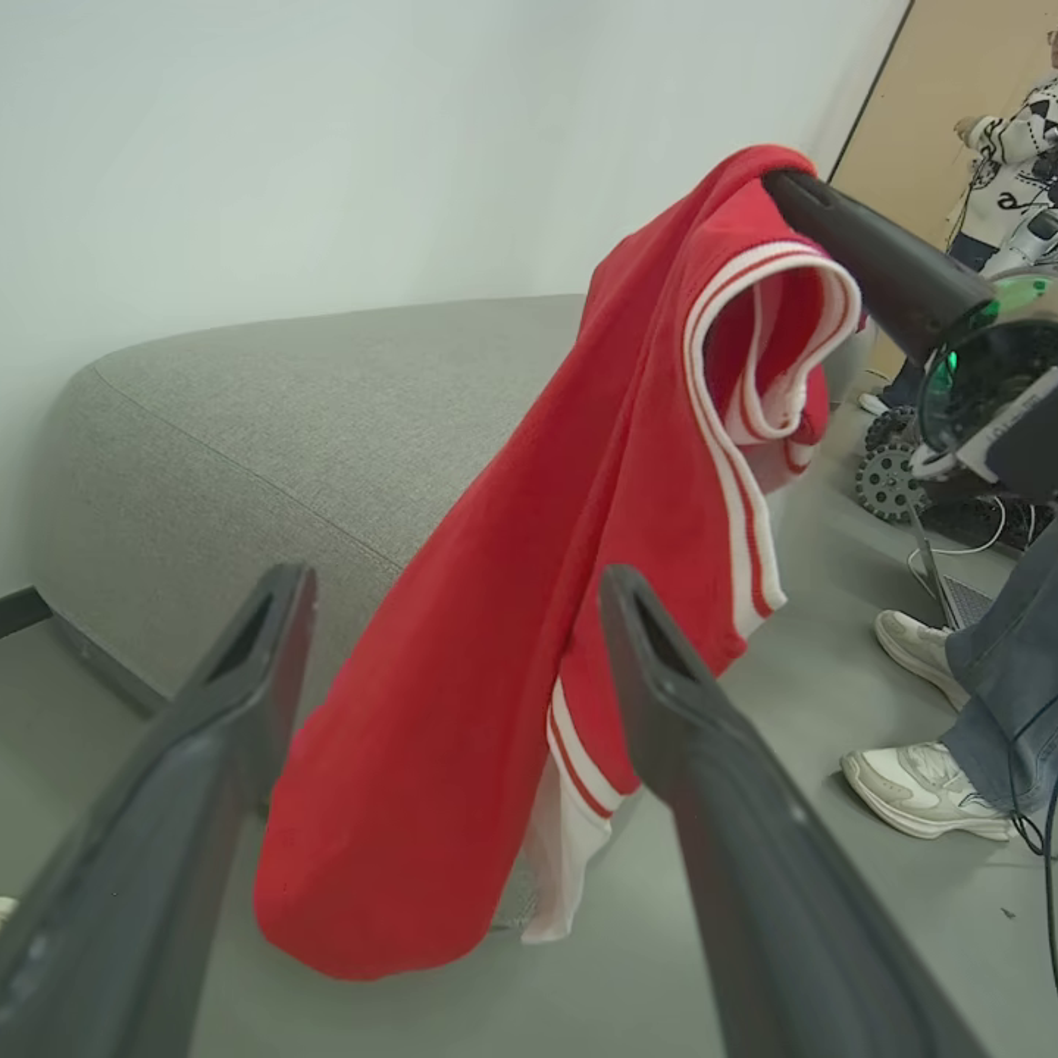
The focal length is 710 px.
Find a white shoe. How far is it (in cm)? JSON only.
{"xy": [911, 783], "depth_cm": 84.2}
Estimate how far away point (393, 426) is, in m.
0.56
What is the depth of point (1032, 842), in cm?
88.4
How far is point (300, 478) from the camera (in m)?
0.50
